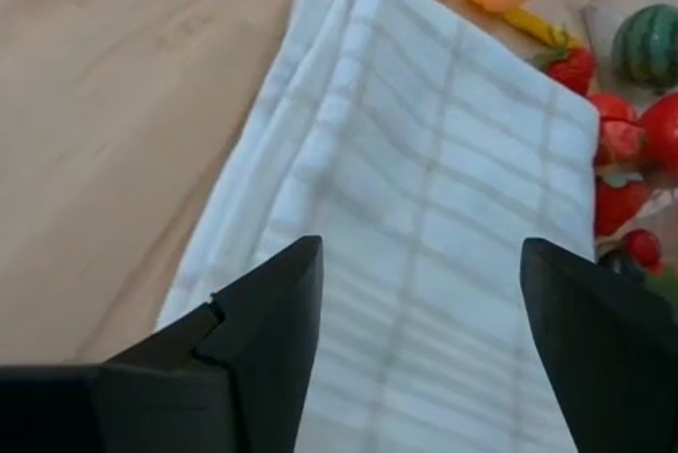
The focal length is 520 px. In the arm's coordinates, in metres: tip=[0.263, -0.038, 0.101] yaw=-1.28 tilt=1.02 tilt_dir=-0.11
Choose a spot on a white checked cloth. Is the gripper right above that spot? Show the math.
White checked cloth: at (413, 153)
Going straight down, the gripper lands at: (251, 353)
Gap right in the image ≈ 0.050 m
Gap up in the image ≈ 0.084 m
Image right, in the arm's axes = (cos(yaw), sin(yaw)) = (cos(-1.28), sin(-1.28)) = (0.287, -0.958)
Image up, in the arm's axes = (-sin(yaw), cos(yaw)) = (0.958, 0.287)
Move = gap right × image right + gap up × image up = 0.050 × (0.287, -0.958) + 0.084 × (0.958, 0.287) = (0.095, -0.024) m
Goal = tip + move = (0.263, -0.038) + (0.095, -0.024) = (0.358, -0.062) m
Distance to move = √(0.095² + (-0.024)²) = 0.098 m
Lined up (within 0.02 m)? 0.098 ≥ 0.02, so no
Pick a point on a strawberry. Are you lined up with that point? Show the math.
Strawberry: at (620, 192)
Going straight down, the gripper lands at: (251, 353)
Gap right in the image ≈ 0.188 m
Gap up in the image ≈ 0.100 m
Image right, in the arm's axes = (cos(yaw), sin(yaw)) = (cos(-1.28), sin(-1.28)) = (0.287, -0.958)
Image up, in the arm's axes = (-sin(yaw), cos(yaw)) = (0.958, 0.287)
Move = gap right × image right + gap up × image up = 0.188 × (0.287, -0.958) + 0.100 × (0.958, 0.287) = (0.150, -0.151) m
Goal = tip + move = (0.263, -0.038) + (0.150, -0.151) = (0.413, -0.189) m
Distance to move = √(0.150² + (-0.151)²) = 0.213 m
Lined up (within 0.02 m)? 0.213 ≥ 0.02, so no
